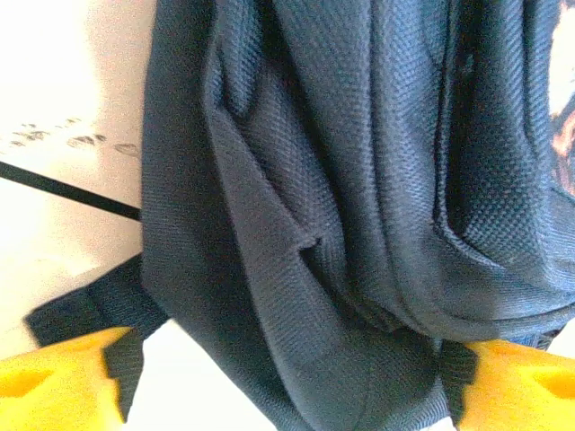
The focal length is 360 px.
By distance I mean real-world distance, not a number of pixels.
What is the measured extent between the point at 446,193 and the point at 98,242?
3.73 inches

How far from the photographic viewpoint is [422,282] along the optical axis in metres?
0.072

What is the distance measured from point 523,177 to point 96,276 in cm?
11.0

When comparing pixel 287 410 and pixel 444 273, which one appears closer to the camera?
pixel 444 273

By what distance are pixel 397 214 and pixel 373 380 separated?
0.141ft

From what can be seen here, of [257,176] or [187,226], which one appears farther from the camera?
[187,226]

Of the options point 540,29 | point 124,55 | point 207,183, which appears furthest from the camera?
point 124,55

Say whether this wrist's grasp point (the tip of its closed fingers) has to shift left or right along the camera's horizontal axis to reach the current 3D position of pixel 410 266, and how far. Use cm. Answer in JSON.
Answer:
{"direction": "right", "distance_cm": 2.3}

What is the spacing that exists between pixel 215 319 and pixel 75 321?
3.9 centimetres

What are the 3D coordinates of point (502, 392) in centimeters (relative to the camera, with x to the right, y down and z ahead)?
(4.2, 3.4, 6.8)

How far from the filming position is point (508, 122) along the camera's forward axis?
0.067 m

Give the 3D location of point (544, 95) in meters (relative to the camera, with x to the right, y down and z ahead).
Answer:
(0.049, -0.023, 0.066)

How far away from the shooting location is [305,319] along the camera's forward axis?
7.7cm

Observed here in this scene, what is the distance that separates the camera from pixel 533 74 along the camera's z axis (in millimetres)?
65

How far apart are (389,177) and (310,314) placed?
0.034 metres

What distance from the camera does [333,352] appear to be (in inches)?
3.22

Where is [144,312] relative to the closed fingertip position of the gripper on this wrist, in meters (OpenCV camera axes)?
(-0.044, -0.005, 0.013)

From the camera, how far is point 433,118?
2.79 inches

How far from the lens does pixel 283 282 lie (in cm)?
7.4

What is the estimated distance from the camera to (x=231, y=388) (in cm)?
13.2

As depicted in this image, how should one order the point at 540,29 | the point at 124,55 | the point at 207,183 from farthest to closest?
the point at 124,55
the point at 207,183
the point at 540,29

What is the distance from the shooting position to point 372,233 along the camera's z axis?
0.226 feet

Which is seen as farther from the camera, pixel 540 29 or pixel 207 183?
pixel 207 183

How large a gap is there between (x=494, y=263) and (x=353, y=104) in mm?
45

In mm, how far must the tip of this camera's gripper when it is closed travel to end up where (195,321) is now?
28

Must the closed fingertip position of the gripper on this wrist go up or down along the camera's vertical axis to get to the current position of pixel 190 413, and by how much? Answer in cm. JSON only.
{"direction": "down", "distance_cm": 3.3}

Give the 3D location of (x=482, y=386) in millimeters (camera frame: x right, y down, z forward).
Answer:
(42, 36, 75)
